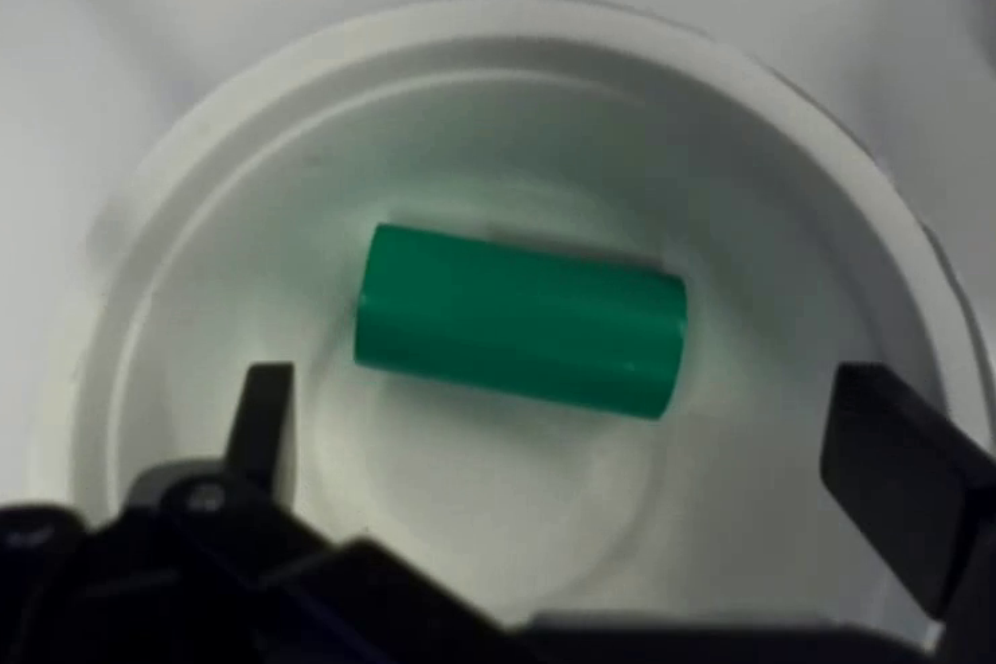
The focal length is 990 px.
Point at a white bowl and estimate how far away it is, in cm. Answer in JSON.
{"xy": [511, 118], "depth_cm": 17.9}
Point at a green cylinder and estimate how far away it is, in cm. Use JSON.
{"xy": [511, 320], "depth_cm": 19.0}
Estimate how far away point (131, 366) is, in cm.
17.7
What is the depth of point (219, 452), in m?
0.206
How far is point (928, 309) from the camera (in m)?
0.159
